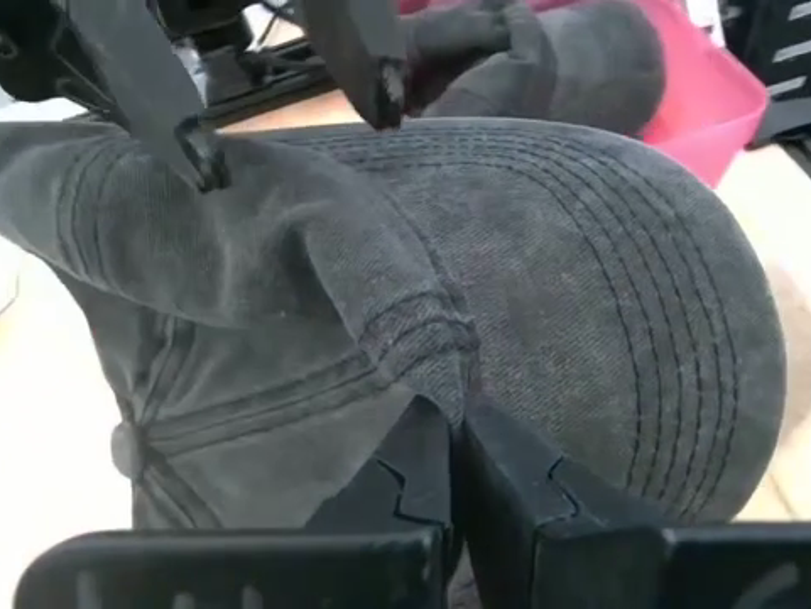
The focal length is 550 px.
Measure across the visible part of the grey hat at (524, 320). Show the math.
Physical span ≈ 18.0 cm
Endpoints: (90, 326), (776, 317)
Apparent span = √((776 - 90)² + (326 - 317)²) = 686 px
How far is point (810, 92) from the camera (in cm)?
57.3
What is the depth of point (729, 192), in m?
0.339
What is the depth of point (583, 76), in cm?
34.4
